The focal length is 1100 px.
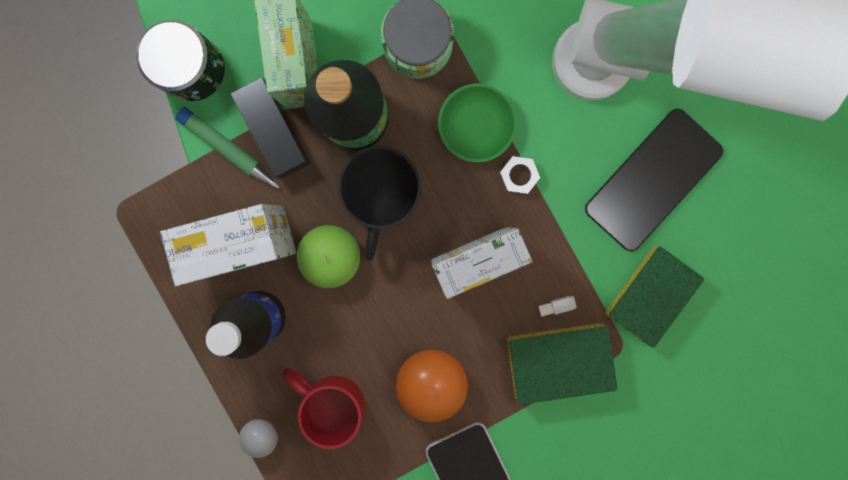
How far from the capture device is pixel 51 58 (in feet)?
6.434

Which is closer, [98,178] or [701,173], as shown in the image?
[701,173]

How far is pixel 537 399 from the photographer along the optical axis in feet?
3.981

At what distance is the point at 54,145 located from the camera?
1964mm

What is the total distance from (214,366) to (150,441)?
79.4 centimetres

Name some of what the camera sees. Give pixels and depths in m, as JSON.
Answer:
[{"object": "bowl", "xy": [477, 122], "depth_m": 1.244}, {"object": "bottle", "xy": [245, 325], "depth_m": 1.072}]

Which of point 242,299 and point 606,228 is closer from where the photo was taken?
point 242,299

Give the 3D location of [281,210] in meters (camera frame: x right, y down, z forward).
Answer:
(-0.158, -0.033, 1.221)

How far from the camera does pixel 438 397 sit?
118.2cm

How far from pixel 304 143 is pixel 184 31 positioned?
191mm

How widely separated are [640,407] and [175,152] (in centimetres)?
105.0

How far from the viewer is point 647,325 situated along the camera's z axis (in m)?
1.221

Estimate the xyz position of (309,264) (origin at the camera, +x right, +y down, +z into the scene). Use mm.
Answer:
(-124, 27, 1192)

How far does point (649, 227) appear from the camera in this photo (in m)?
1.242

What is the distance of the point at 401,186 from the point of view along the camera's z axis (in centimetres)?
124.5

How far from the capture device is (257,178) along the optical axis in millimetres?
1239

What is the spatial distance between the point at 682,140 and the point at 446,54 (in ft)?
0.952
